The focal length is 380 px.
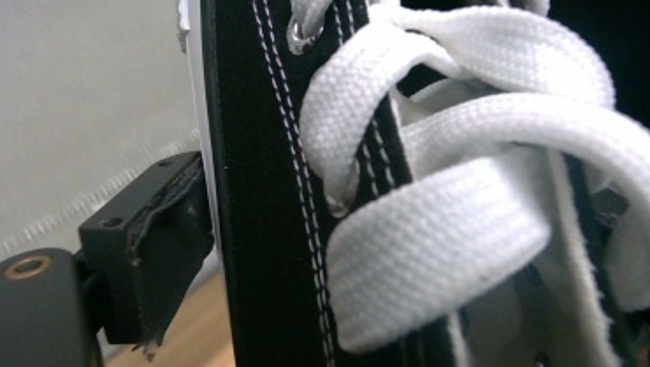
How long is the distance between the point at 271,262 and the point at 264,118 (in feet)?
0.101

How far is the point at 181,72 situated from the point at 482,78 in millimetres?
428

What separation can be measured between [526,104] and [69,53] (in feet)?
1.503

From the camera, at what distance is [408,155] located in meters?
0.061

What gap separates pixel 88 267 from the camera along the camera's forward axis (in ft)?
0.237

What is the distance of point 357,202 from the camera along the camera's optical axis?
0.063 metres

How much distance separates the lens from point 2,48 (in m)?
0.369

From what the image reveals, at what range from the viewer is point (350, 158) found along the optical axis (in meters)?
0.063

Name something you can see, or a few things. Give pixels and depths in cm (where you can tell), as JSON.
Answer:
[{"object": "laces", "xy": [480, 187]}, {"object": "black canvas", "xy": [260, 197], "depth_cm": 8.3}]

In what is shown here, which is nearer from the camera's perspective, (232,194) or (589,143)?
(589,143)

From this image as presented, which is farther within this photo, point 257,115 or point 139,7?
point 139,7

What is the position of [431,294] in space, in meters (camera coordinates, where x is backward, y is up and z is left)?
(-0.052, -0.015, -0.015)

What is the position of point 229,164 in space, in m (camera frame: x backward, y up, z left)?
(-0.087, 0.004, 0.022)

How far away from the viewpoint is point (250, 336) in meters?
0.087

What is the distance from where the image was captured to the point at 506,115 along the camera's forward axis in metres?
0.056

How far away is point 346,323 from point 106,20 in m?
0.477

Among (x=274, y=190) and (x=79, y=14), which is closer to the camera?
(x=274, y=190)

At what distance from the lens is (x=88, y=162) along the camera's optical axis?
37.4 centimetres
